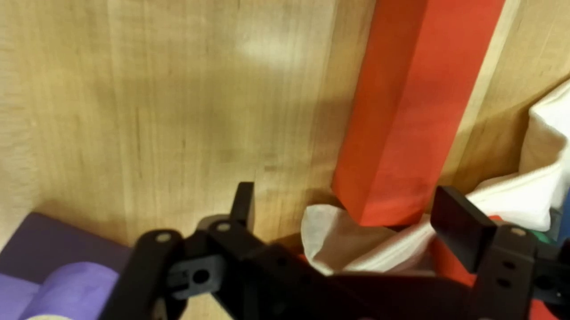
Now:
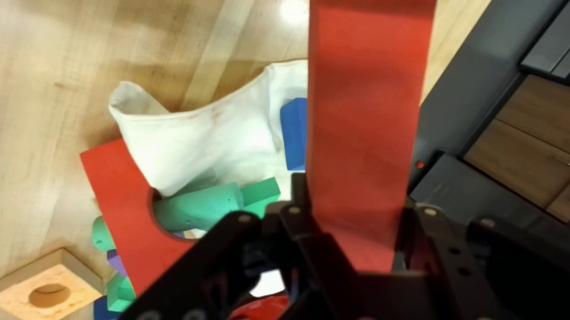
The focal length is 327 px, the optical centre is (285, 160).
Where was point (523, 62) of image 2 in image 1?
out of view
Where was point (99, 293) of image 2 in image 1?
out of view
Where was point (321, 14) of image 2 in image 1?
moved
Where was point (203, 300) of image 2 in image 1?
on the gripper
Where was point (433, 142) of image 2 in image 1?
out of view
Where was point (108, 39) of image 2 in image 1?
[327, 68]
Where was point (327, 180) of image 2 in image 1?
moved
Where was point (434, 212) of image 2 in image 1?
on the gripper
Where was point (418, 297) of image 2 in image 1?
on the gripper
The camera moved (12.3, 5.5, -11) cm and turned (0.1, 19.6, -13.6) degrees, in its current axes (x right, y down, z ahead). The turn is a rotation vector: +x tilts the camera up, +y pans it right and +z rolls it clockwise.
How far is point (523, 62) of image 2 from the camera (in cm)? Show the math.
In image 1: out of view, so can't triangulate
Depth by eye: about 220.4 cm
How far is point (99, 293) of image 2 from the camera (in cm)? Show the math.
In image 1: out of view, so can't triangulate
Depth by eye: about 39.2 cm
